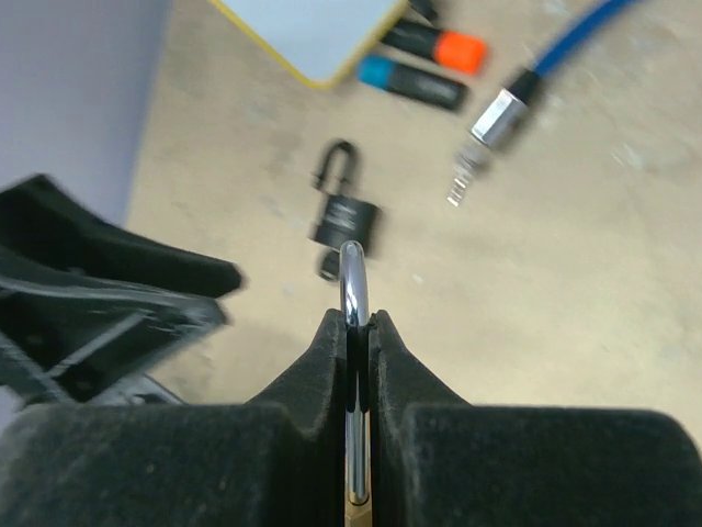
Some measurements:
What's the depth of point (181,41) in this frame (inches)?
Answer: about 25.2 inches
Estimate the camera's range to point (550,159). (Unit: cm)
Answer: about 34.9 centimeters
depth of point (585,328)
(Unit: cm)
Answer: about 32.7 centimeters
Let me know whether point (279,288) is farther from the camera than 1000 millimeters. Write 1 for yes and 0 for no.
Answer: 0
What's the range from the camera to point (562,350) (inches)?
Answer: about 13.2 inches
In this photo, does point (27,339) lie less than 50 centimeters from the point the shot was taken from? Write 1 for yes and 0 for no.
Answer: 1
